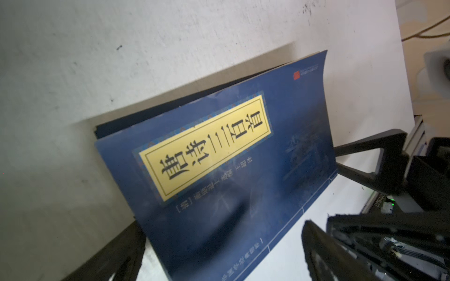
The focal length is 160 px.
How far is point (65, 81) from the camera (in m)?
0.084
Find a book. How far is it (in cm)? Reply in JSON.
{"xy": [219, 170], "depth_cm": 10.9}
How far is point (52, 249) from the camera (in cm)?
8.3
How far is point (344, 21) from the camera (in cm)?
22.3
